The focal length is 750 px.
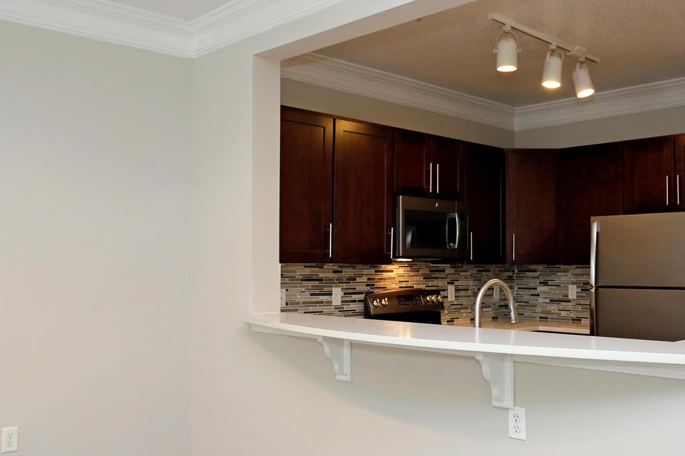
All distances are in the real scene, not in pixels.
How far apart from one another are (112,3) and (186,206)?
105 cm

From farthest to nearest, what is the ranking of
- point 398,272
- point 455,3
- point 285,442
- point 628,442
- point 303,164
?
1. point 398,272
2. point 303,164
3. point 285,442
4. point 455,3
5. point 628,442

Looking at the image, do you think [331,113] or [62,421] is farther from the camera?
[331,113]

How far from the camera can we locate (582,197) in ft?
17.6

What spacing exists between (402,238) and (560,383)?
2333 millimetres

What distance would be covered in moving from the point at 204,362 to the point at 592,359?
88.9 inches

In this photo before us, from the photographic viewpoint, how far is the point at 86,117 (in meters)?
3.66

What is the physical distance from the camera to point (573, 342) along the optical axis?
7.57 feet

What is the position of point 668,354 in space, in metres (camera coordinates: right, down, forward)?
(0.86, 0.34, 1.99)

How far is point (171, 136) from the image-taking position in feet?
13.1

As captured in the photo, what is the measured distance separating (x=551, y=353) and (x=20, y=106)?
2.62 meters

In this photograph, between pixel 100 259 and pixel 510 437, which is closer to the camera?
pixel 510 437

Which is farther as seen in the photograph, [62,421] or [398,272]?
[398,272]

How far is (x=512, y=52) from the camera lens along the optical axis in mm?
3616

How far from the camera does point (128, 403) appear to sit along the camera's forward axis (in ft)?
12.3

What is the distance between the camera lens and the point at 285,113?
4.15 metres

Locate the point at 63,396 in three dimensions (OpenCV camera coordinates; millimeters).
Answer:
(-1334, 808, 3524)

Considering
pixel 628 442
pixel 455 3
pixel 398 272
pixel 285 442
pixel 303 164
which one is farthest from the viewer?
pixel 398 272

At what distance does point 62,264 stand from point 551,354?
239 centimetres

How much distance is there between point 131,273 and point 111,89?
3.03 feet

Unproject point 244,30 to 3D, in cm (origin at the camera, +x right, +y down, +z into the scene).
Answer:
(-48, -95, 370)

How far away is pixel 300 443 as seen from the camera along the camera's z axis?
3334 mm

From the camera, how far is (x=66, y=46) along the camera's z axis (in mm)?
3623
